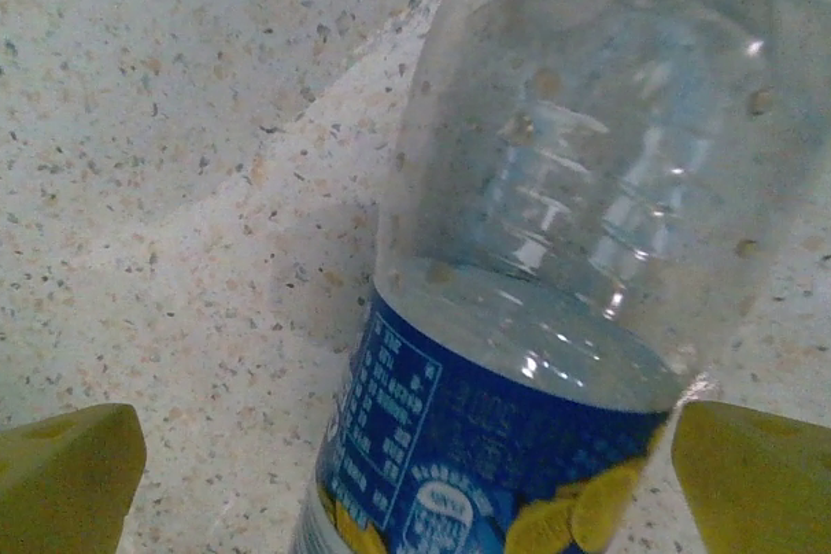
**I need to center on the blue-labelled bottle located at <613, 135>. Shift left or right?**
right

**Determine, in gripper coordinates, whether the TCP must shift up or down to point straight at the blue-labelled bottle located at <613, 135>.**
up

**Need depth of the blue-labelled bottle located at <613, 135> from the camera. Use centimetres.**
12.1

